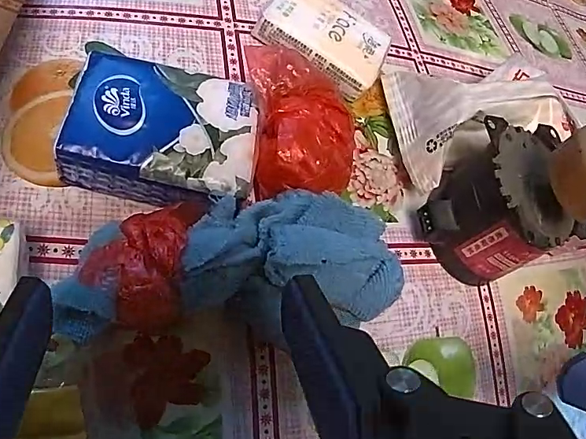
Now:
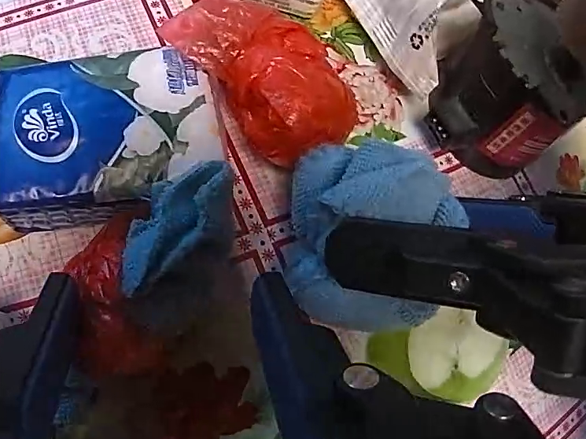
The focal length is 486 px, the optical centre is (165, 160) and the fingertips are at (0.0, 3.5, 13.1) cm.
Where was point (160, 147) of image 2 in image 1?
[204, 152]
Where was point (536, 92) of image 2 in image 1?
[514, 212]
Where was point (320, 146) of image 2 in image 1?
[299, 190]
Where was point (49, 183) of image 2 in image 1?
[108, 148]
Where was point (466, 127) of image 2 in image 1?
[449, 226]
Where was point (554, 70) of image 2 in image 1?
[536, 201]
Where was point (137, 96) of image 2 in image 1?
[199, 108]
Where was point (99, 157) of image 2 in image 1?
[154, 143]
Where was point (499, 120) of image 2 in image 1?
[478, 229]
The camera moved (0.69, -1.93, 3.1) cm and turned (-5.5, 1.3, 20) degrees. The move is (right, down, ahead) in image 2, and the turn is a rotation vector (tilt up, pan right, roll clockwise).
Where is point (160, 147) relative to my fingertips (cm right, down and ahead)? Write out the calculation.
In image 1: (204, 152)
Lens distortion: small
With the camera's turn undone = (204, 152) rotated by (5.5, -1.3, -20) degrees = (180, 95)
Shift in y = 95 − 147 = -52 px
Pixels from centre = 95 − 160 = -65 px
Depth = (focal length × move down − pixels from centre × move ahead) ÷ shift = (486 × (-1.93) − (-65) × 3.1) ÷ (-52) = (-937.98 − (-201.5)) ÷ (-52) = -736.48 ÷ (-52) = 14.2 cm
Right of the camera = (x − centre x) × depth ÷ focal length = (160 − 165) × 14.2 ÷ 486 = -0.1 cm
Down from the camera = (y − centre y) × depth ÷ focal length = (147 − 160) × 14.2 ÷ 486 = -0.4 cm
From the fingertips = (right, down, depth) − fingertips = (-0.1, -0.4, 14.2) − (0.0, 3.5, 13.1) = (-0.1, -3.9, 1.1) cm
Between the fingers? no
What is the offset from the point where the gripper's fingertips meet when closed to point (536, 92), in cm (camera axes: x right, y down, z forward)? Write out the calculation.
In image 1: (514, 212)
Lens distortion: too large to triangulate
Estimated depth ≈ 12.4 cm
Right of the camera ≈ 12.2 cm
Down from the camera ≈ -2.2 cm
From the fingertips = (right, down, depth) − fingertips = (12.2, -2.2, 12.4) − (0.0, 3.5, 13.1) = (12.2, -5.7, -0.7) cm
Between the fingers? no
